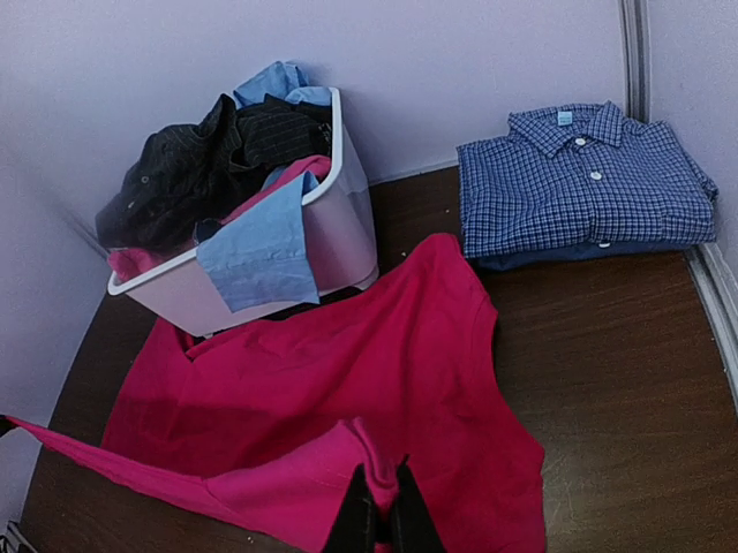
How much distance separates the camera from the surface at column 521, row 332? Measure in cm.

Its depth is about 36.3 centimeters.

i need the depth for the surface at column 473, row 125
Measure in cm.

Approximately 54.4 centimeters.

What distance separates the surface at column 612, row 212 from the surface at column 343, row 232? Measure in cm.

Estimated: 27.5 centimeters.

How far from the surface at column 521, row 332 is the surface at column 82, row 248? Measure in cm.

About 101.8 centimeters.

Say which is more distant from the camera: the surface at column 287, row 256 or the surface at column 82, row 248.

The surface at column 82, row 248 is further.

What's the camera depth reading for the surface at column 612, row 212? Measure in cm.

It's roughly 33.6 centimeters from the lens.

